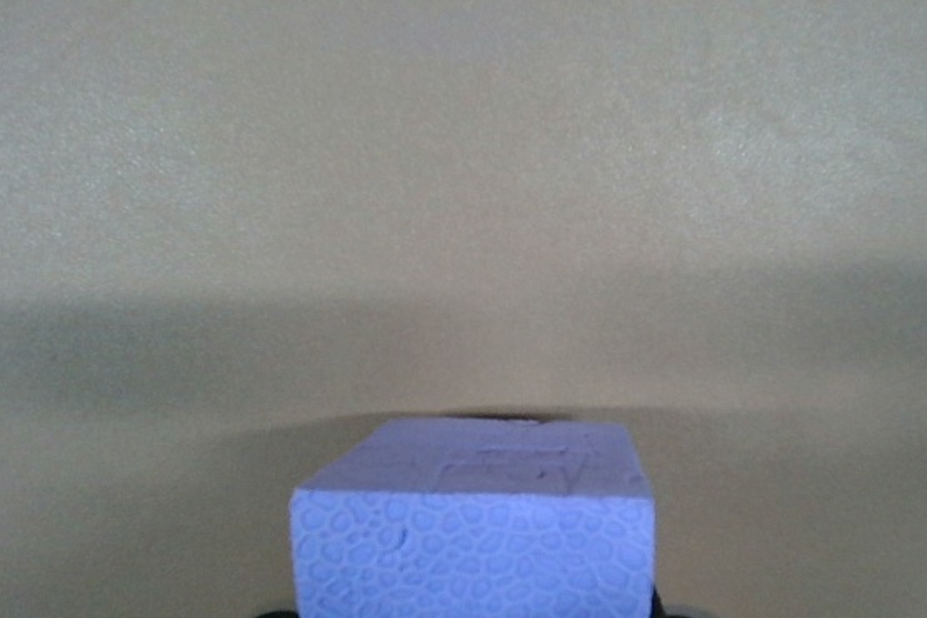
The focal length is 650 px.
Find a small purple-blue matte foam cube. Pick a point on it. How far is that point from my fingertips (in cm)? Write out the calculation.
Where the fingertips would meet: at (498, 589), depth ≈ 16.4 cm
Small purple-blue matte foam cube: at (464, 533), depth ≈ 10.4 cm
Ahead = object depth − fingertip depth = 10.4 − 16.4 = -6.0 cm
Right of the fingertips ≈ -0.2 cm
Down from the fingertips ≈ -3.2 cm
Total distance = √(ahead² + right² + down²) = √((-6.0)² + (-0.2)² + (-3.2)²) = 6.8 cm
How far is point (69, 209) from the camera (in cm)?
16.6
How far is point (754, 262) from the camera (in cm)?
18.3
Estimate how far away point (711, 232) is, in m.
0.180
